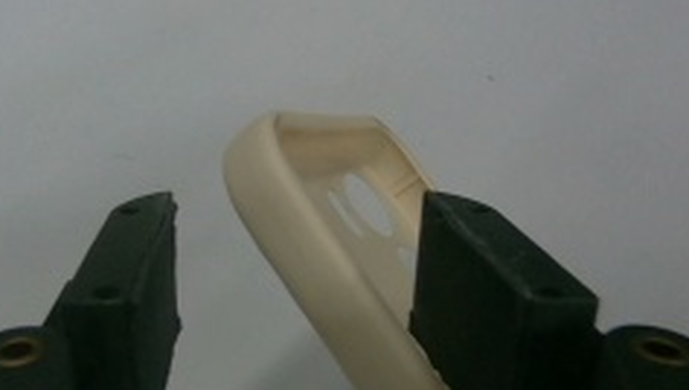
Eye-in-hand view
Operator: Along the viewing direction, how far away is the spot at (126, 196)? (in cm) Return JSON.
Robot: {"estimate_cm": 22.8}
Operator: Which is the closer of the two, the spot at (518, 94) or the spot at (82, 68)? Return JSON.
Robot: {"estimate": "spot at (82, 68)"}
Operator: Figure out whether the spot at (661, 10) or the spot at (202, 347) is nearer the camera. Return JSON.
Robot: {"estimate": "spot at (202, 347)"}
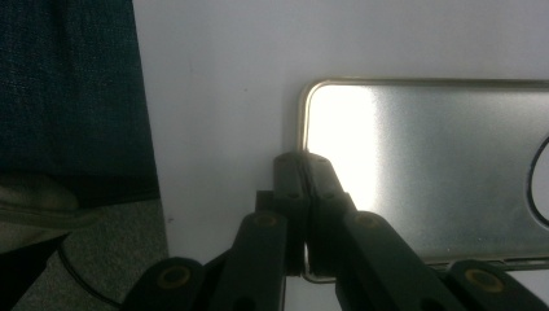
Operator: Along the viewing direction, how far away is the spot at (376, 34)? (in cm) Return JSON.
Robot: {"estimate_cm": 10.7}
Operator: Which is the closer of the two, the spot at (482, 170) or the spot at (48, 233)? Return JSON.
Robot: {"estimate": "spot at (482, 170)"}
